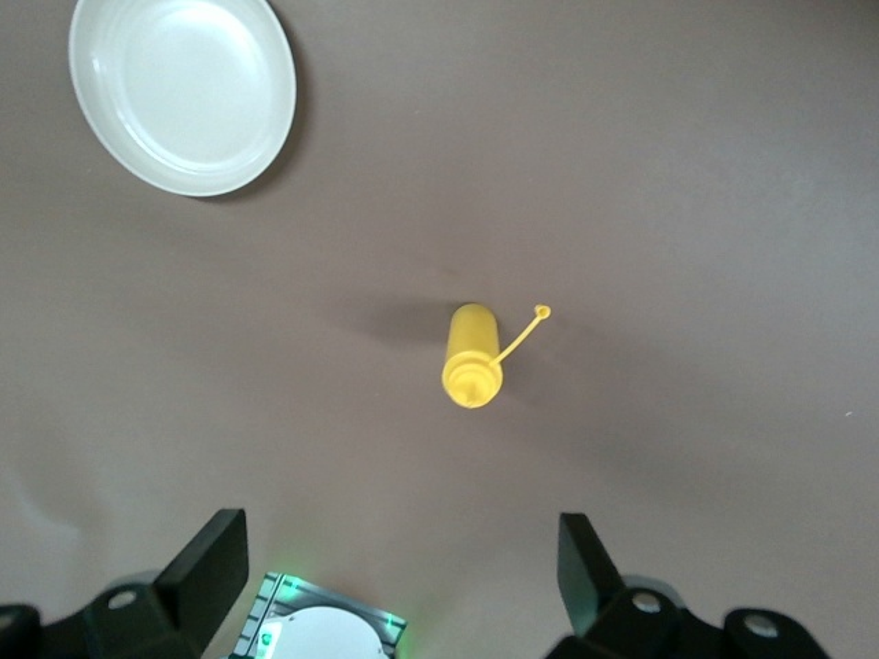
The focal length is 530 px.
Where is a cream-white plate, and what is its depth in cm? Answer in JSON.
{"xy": [184, 83], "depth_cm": 48.1}
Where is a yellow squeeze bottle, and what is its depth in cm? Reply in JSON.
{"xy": [471, 371], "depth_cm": 40.1}
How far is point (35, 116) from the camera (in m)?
0.502
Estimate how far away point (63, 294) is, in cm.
56.5
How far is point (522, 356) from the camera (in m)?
0.558
